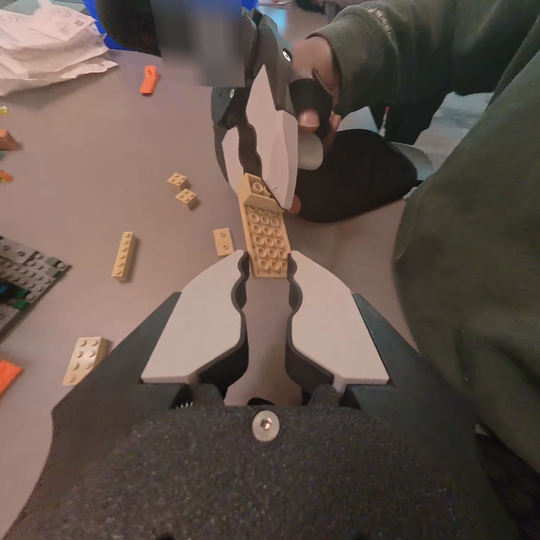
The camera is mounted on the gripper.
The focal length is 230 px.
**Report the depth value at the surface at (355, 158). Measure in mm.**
284 mm

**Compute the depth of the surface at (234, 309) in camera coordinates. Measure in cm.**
8.4 cm

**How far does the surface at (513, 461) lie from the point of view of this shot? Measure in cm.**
14.5 cm

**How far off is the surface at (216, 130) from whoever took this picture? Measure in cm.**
20.3 cm

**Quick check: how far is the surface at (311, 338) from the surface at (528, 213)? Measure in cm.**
18.2 cm

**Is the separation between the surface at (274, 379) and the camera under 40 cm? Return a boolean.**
True

